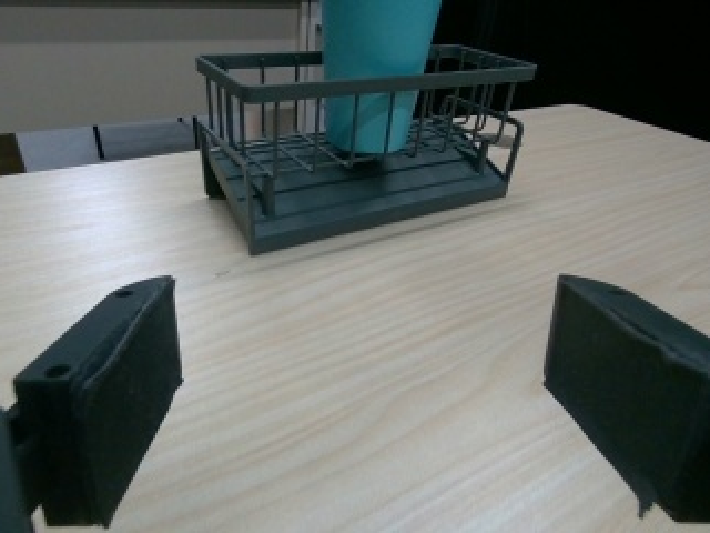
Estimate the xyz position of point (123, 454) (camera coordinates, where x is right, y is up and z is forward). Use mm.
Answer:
(-37, -30, 74)

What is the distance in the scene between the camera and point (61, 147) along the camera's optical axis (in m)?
2.120

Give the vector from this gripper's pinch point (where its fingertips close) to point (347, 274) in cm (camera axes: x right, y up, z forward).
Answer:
(-0.8, 0.3, 18.1)

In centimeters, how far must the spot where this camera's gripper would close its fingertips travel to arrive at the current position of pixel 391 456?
10.4

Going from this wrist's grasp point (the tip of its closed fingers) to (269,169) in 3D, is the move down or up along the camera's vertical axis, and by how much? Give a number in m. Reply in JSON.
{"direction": "up", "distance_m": 0.075}

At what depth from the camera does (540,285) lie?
30.6 cm

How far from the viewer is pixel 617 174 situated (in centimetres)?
48.7

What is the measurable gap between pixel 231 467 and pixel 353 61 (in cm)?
24.3

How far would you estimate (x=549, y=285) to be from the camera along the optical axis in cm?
30.7

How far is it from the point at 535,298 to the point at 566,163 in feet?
0.866

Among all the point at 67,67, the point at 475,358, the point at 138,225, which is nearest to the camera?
the point at 475,358

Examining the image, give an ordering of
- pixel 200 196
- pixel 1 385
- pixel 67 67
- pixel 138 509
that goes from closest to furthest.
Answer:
1. pixel 138 509
2. pixel 1 385
3. pixel 200 196
4. pixel 67 67

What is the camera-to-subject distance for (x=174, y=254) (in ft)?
0.968

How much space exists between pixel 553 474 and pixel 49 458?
0.605ft

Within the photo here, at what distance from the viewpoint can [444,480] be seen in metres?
0.185

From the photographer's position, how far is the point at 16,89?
1289 millimetres

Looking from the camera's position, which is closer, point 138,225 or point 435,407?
point 435,407

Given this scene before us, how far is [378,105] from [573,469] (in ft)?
0.767

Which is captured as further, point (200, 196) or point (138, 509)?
point (200, 196)

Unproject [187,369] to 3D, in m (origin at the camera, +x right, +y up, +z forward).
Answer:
(-0.077, -0.048, 0.218)

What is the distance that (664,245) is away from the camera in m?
0.365

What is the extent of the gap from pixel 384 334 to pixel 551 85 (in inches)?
53.71

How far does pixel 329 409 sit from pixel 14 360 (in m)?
0.145

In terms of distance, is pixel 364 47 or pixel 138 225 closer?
pixel 364 47

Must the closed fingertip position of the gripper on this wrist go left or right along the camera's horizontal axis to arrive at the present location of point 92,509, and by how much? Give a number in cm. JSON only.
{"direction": "left", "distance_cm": 4.1}

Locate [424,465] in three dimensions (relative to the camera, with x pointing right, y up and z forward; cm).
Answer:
(2.7, -7.8, 19.0)

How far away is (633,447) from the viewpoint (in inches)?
3.12
